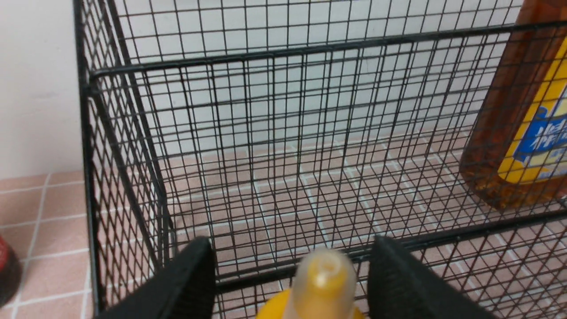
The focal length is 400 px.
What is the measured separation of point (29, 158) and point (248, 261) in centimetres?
23.6

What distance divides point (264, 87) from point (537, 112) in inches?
8.79

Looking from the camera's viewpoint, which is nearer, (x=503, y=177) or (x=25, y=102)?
(x=503, y=177)

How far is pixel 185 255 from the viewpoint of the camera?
0.325 feet

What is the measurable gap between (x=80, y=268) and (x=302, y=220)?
0.187 meters

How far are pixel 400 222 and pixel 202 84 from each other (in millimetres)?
221

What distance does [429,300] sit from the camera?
80mm

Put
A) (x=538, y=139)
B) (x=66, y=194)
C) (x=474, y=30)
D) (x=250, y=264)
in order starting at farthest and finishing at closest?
(x=66, y=194) > (x=250, y=264) > (x=538, y=139) > (x=474, y=30)

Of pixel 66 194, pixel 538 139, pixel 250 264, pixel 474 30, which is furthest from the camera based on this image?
pixel 66 194

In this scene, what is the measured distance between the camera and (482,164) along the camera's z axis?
301 millimetres

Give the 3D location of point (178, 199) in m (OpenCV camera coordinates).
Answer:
(-0.100, 0.033, 0.377)

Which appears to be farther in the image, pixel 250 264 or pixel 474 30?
pixel 250 264

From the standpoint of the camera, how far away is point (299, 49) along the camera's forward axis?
17.1 centimetres

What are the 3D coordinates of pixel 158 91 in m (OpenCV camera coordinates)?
(-0.115, -0.066, 0.364)

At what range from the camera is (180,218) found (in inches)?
14.26

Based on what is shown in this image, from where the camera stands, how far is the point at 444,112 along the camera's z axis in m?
0.473

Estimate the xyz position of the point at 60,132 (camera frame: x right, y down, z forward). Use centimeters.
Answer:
(-20.8, -3.0, 37.2)

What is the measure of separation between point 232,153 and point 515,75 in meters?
0.275

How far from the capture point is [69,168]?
0.401 meters

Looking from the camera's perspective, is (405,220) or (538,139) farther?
(405,220)

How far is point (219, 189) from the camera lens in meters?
0.392

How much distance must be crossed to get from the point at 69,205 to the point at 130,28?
0.564 feet

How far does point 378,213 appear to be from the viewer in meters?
0.378
